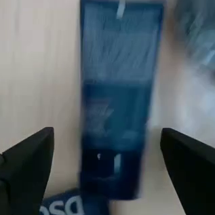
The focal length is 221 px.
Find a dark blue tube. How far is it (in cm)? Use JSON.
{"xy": [120, 98], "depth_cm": 9.9}
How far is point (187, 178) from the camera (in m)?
0.083
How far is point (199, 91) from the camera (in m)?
0.115
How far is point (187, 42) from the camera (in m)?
0.115
